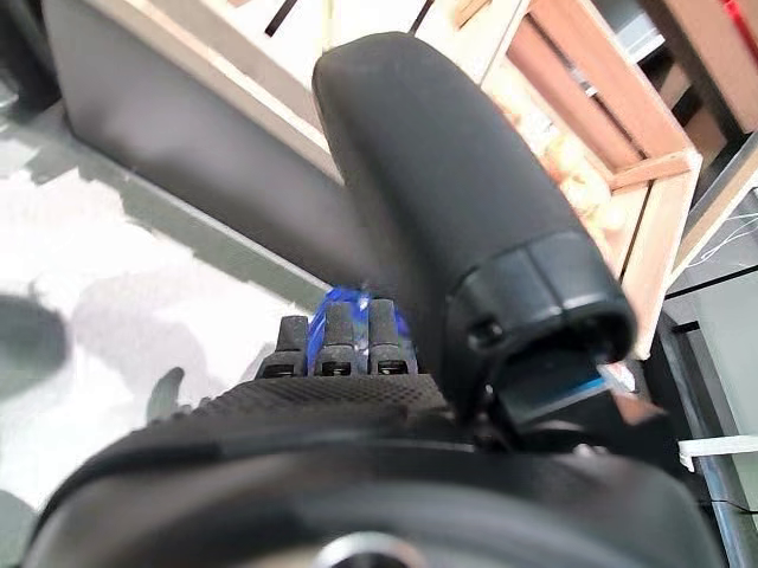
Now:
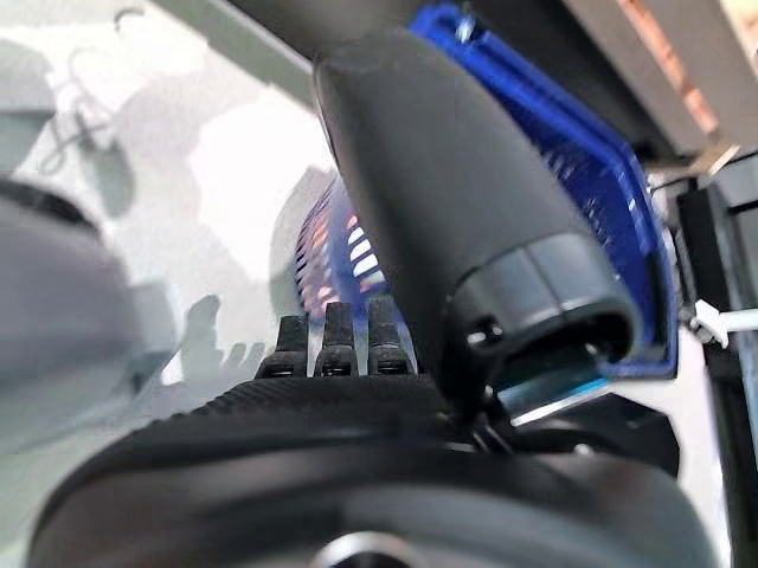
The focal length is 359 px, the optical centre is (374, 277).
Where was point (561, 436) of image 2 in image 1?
on the gripper
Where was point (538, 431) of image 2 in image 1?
on the gripper
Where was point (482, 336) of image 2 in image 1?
on the gripper
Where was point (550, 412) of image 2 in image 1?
moved
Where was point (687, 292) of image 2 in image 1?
hidden
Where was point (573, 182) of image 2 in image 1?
hidden
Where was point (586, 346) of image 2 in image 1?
on the gripper
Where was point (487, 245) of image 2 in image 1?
on the gripper
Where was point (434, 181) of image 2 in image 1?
on the gripper
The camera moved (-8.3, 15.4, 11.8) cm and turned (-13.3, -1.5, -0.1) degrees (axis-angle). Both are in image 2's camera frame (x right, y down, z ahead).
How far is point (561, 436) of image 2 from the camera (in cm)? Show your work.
In image 1: it moves with the camera, so can't triangulate
Depth by eye ≈ 5.3 cm
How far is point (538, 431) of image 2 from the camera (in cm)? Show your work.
In image 1: it moves with the camera, so can't triangulate
Depth by eye ≈ 5.3 cm
